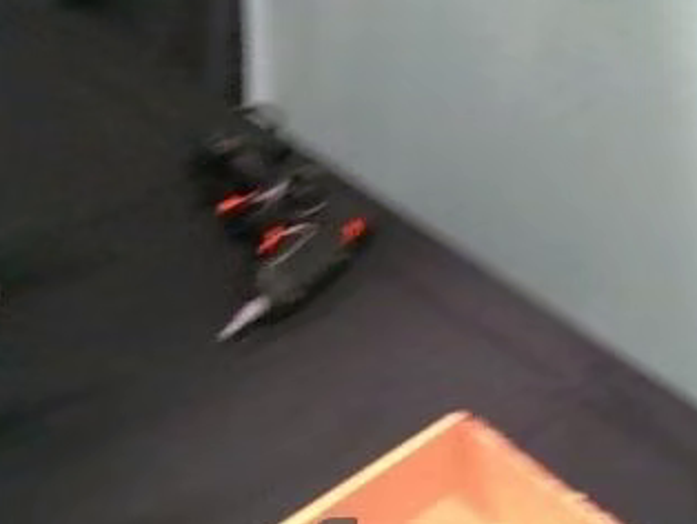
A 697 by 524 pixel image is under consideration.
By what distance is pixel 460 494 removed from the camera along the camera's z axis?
1.170 feet

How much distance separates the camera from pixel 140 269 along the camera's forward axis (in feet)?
1.547

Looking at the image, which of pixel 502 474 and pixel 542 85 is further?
pixel 542 85

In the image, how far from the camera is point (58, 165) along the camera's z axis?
55.2cm

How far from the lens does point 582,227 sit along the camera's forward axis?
78.5 cm

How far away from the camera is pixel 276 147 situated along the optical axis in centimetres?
50.0

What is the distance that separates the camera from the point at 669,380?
0.761 m

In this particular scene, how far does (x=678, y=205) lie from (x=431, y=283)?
31.4 cm

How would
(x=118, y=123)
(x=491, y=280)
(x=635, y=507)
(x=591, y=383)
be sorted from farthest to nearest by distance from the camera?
(x=118, y=123) > (x=491, y=280) > (x=591, y=383) > (x=635, y=507)

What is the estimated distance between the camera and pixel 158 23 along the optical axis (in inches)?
37.93

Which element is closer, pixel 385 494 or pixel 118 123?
pixel 385 494

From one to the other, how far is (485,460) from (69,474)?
16.2cm

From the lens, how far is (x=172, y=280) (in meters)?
0.465

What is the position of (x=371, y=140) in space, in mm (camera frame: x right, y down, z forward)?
(28, -137, 994)

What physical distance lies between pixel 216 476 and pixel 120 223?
0.630ft

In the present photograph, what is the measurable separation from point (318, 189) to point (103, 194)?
137 millimetres

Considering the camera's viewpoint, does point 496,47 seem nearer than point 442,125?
Yes

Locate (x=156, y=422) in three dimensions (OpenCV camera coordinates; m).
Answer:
(-0.079, 0.068, 0.385)

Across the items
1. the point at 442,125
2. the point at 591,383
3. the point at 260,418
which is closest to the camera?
the point at 260,418

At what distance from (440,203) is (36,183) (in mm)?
487

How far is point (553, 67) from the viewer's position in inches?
29.57

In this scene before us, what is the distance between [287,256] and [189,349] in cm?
6.7

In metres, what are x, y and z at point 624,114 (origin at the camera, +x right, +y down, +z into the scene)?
(0.231, -0.124, 0.708)
